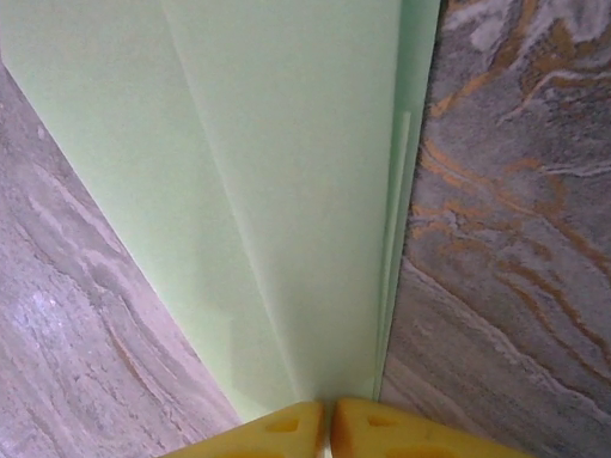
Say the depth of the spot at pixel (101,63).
10.1 centimetres
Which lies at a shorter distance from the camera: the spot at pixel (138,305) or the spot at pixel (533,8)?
the spot at pixel (533,8)
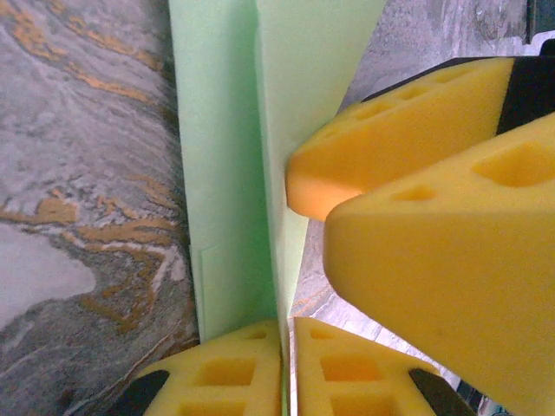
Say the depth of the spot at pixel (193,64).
6.5 centimetres
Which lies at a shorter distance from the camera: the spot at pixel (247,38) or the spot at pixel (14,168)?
the spot at pixel (14,168)
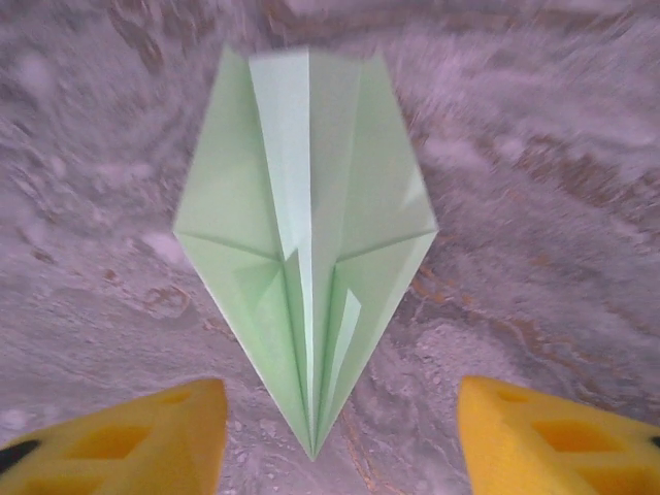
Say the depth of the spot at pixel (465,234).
22.0 centimetres
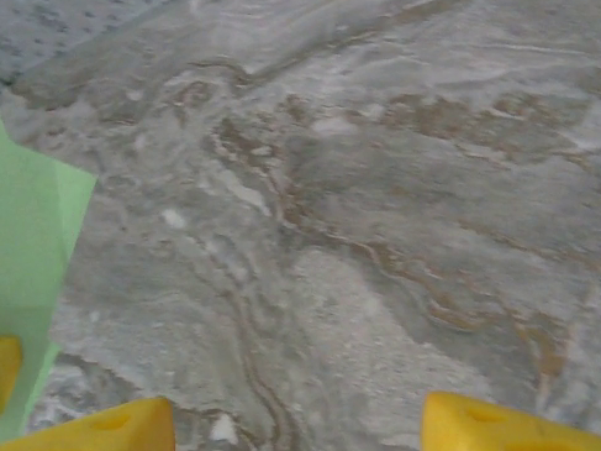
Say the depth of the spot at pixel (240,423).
30.6 centimetres
